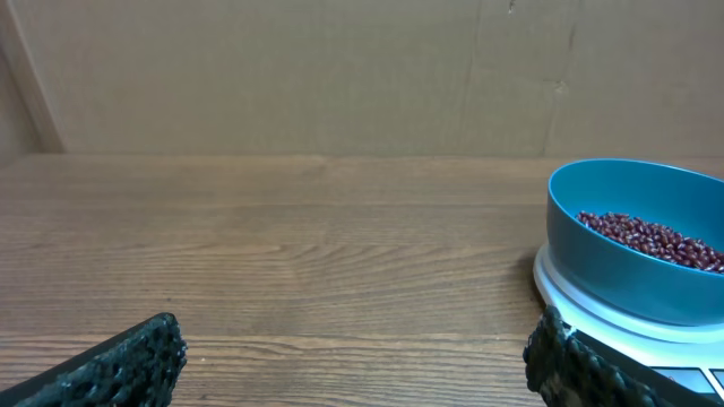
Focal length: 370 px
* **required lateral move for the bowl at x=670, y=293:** right
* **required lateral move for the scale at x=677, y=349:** right
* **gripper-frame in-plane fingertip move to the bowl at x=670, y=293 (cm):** right by 19.5; down by 8.0
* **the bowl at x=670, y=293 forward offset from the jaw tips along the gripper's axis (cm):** 11.2
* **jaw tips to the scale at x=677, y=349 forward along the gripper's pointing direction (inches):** 4.6
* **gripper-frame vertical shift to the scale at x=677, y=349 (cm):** down by 13.6
